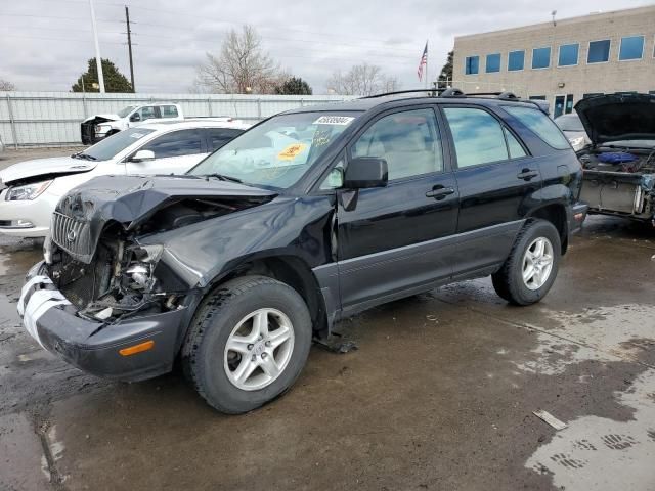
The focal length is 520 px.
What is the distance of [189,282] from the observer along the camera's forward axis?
2.69 metres

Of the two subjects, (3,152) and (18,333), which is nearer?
(18,333)

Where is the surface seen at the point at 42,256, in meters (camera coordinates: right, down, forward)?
(-3.67, 0.14, 6.68)

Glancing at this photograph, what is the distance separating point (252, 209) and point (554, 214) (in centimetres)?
321

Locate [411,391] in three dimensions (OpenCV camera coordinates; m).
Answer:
(0.54, 0.93, 3.32)

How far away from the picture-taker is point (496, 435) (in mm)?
2840

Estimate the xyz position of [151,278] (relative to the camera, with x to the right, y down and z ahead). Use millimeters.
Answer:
(-905, 171, 2676)

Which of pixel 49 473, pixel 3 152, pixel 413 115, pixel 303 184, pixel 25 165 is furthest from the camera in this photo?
pixel 3 152

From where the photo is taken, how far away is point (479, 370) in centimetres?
358

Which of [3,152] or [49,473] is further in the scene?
[3,152]

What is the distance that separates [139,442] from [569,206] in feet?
13.5

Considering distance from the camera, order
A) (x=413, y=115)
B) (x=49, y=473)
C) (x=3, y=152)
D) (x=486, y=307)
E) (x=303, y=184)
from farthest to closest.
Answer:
(x=3, y=152), (x=486, y=307), (x=413, y=115), (x=303, y=184), (x=49, y=473)

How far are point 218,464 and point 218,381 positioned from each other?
0.43 meters

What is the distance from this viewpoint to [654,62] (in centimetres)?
3134

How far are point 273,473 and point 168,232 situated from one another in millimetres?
1348

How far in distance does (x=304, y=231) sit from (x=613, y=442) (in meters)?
2.05

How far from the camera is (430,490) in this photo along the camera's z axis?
243cm

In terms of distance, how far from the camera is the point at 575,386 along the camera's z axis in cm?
334

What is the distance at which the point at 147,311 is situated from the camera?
266 cm

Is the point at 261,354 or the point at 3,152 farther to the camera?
the point at 3,152

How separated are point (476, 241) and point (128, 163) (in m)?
5.08

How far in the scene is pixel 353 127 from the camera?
11.5ft

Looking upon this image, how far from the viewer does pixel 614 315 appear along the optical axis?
4.57 m
